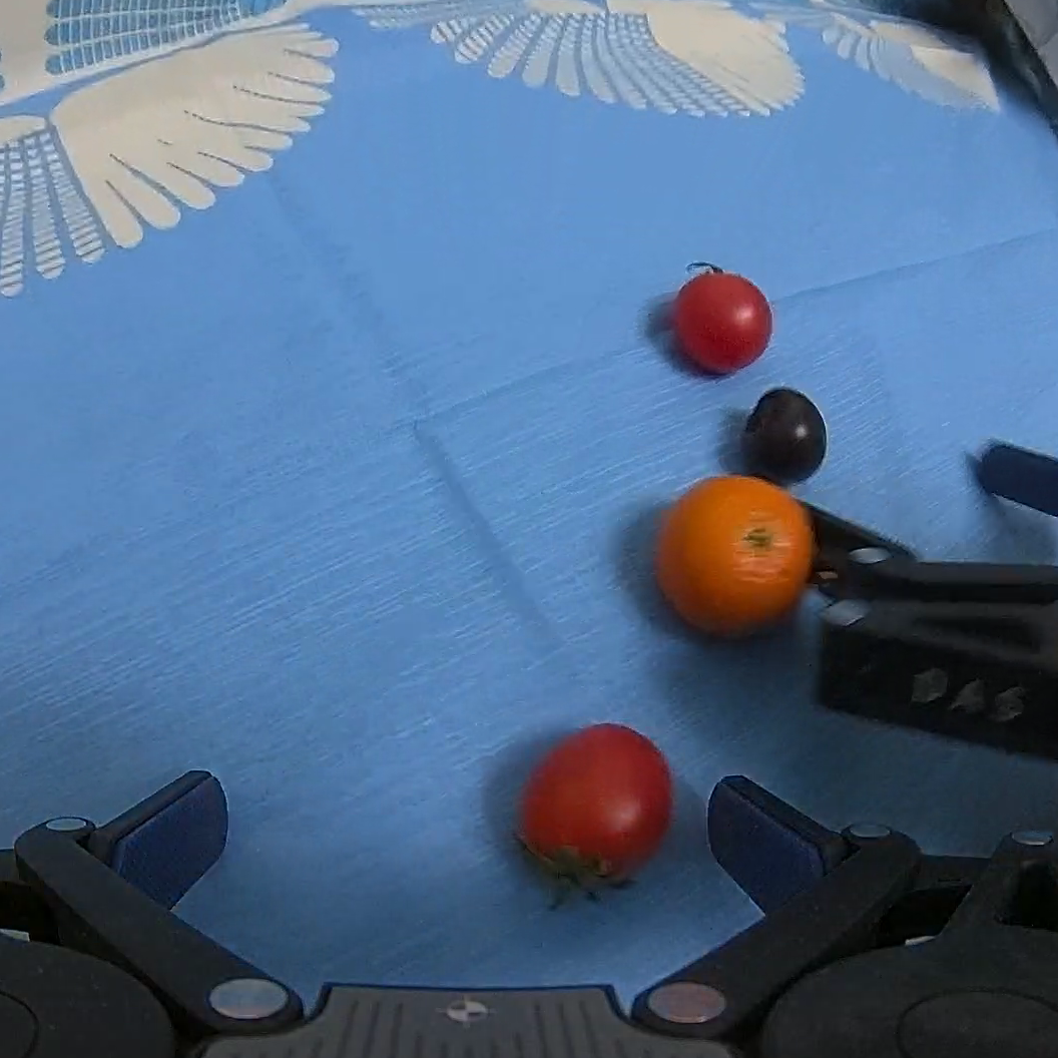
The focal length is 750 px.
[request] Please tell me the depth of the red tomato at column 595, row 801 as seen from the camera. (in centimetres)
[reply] 13.5
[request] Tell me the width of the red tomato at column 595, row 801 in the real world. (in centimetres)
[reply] 3.3
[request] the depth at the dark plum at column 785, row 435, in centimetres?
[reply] 18.1
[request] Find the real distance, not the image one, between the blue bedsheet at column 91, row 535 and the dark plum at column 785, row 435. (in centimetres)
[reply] 17.8
